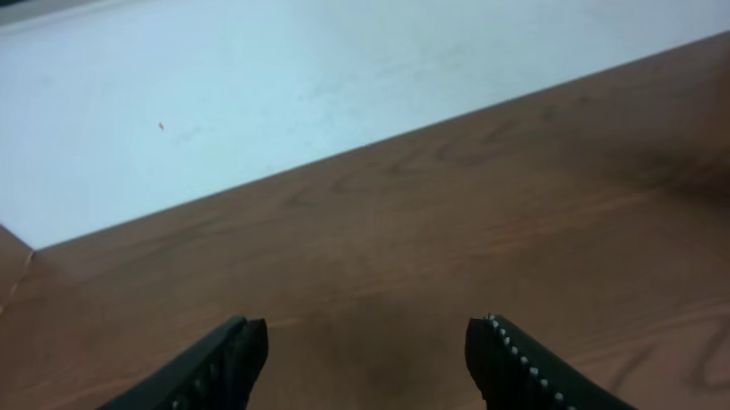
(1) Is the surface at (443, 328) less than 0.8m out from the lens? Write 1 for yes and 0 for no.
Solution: 1
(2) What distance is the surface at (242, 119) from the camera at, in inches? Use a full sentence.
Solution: The surface at (242, 119) lies at roughly 26.3in from the camera.
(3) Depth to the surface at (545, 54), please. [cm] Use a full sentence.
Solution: The surface at (545, 54) appears at a camera distance of 74.6cm.
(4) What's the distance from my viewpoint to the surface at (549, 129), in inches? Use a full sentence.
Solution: In this image, the depth of the surface at (549, 129) is roughly 27.8in.
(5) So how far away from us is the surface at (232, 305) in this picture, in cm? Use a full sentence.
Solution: Seen from the camera, the surface at (232, 305) lies at a depth of 54.8cm.
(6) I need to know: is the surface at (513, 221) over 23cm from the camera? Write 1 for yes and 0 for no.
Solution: 1
